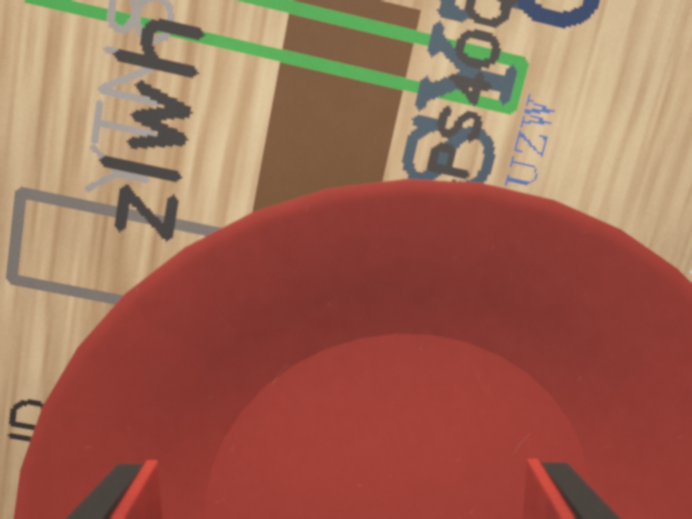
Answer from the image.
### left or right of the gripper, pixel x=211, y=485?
Going by the photo, left.

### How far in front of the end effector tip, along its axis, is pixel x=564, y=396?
Close to 2.3 inches.

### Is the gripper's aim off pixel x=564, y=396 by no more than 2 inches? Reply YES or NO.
NO.

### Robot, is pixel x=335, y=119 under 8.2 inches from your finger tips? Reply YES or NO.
YES.

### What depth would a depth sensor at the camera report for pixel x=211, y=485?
Somewhere near 6.2 inches.

